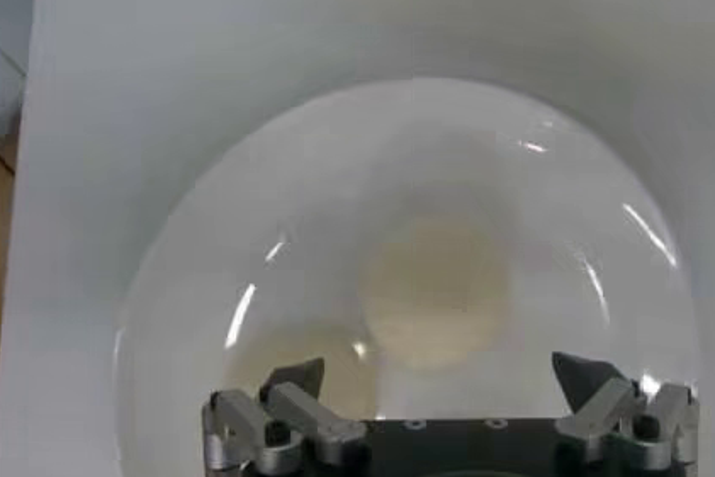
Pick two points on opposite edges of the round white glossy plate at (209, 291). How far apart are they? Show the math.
True size ≈ 28.8 cm
Opposite edges: (115, 370), (647, 193)
Size in pixels = √((647 - 115)² + (370 - 193)²) = 561 px
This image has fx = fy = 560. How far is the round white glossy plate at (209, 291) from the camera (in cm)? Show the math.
Distance from the camera = focal length · true size / size in pixels = 560 · 28.8 / 561 = 28.7 cm
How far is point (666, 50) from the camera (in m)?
0.332
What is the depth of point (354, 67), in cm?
29.6
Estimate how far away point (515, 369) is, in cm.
31.7
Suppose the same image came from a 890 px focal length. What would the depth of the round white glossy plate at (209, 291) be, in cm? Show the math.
Distance from the camera = focal length · true size / size in pixels = 890 · 28.8 / 561 = 45.7 cm
